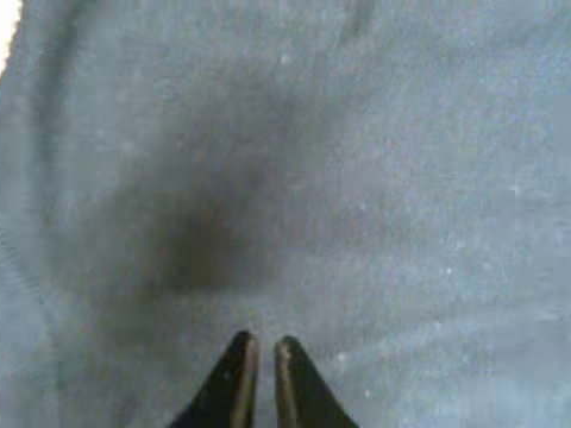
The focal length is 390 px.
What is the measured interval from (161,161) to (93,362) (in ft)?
0.262

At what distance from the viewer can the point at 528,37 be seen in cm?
15.3

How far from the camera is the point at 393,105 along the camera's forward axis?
0.149 meters

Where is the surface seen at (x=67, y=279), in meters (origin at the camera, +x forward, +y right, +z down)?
(0.140, -0.082, 0.025)

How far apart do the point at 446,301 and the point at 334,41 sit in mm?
109

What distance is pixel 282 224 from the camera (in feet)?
0.480

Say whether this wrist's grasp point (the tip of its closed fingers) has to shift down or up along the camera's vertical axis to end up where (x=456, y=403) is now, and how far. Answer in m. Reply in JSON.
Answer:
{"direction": "down", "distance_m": 0.040}

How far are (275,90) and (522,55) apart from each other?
3.83 inches

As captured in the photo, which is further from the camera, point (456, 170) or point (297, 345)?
point (456, 170)

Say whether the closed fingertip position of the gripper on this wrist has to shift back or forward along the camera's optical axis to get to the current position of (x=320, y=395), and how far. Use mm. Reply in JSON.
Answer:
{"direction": "back", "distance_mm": 31}

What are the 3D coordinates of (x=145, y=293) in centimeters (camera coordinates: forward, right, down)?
(14.3, -5.3, 3.0)

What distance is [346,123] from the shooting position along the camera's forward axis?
0.484 feet

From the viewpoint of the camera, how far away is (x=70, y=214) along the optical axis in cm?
14.0

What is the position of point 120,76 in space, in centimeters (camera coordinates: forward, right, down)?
(14.1, -6.1, -5.1)

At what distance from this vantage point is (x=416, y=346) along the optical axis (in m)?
0.151

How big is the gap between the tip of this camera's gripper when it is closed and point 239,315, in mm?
52

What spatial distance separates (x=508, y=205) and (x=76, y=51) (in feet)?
0.571

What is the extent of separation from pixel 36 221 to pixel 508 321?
0.185m

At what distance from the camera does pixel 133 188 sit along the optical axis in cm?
14.2

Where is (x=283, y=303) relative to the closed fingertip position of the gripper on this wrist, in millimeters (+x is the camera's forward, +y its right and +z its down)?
(52, 4, 0)

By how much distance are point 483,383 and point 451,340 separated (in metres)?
0.022

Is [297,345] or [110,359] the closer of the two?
[297,345]

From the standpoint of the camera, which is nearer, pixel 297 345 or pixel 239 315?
pixel 297 345

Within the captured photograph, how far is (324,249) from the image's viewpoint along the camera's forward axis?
14.8 cm

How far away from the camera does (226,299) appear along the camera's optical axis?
145 millimetres
